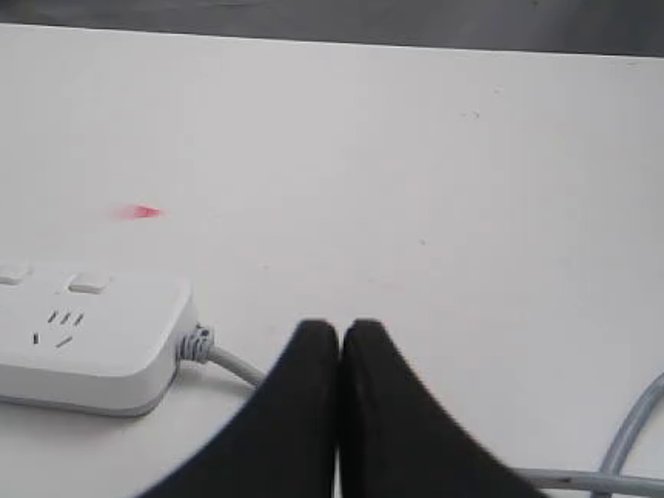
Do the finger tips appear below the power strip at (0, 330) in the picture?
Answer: Yes
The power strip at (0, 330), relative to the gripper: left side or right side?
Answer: Left
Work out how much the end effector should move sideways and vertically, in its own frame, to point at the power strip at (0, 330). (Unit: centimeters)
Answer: 14.7 centimeters left, 10.1 centimeters down
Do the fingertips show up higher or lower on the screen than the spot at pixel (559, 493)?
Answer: Higher
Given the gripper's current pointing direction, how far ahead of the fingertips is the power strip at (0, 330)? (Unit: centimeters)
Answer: 20.2 centimeters
